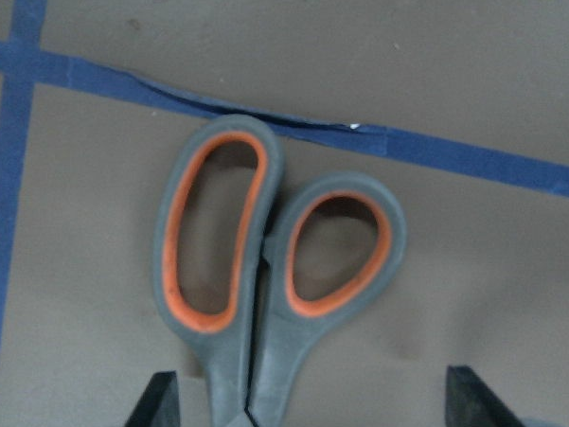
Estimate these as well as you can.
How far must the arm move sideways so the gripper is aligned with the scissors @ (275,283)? Left: 12 millimeters.
